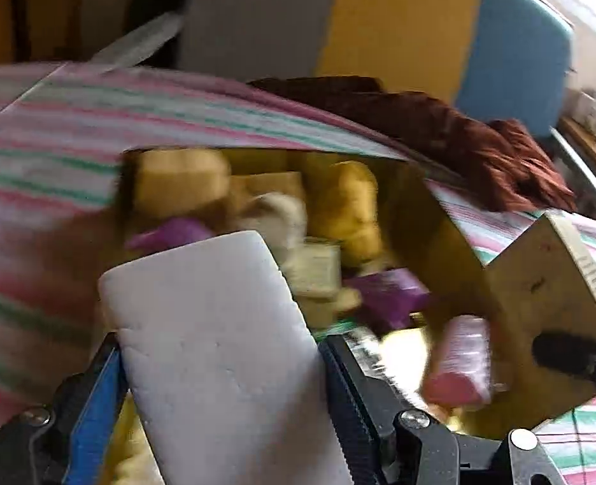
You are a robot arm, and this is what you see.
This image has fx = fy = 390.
Compute the depth of the white foam block at (226, 385) in camera coordinates.

approximately 10.0 centimeters

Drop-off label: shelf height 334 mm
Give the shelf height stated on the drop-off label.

334 mm

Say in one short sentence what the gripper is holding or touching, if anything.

The gripper has a white, rounded-corner block between its fingers.

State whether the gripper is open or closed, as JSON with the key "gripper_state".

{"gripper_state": "open"}

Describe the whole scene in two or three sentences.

A gripper is in front of an open box of mixed items, including yellowish, purple and pink ones, with a white block in the foreground. The box rests on striped fabric with pink, green and white bands. Behind it lies a crumpled dark brown cloth, with grey, yellow and blue panels in the background.

Depth reading at the point at (137, 264)?

approximately 11.0 centimeters

From the camera's point of view, which is nearer: the point at (202, 280) or the point at (419, 350)?

the point at (202, 280)

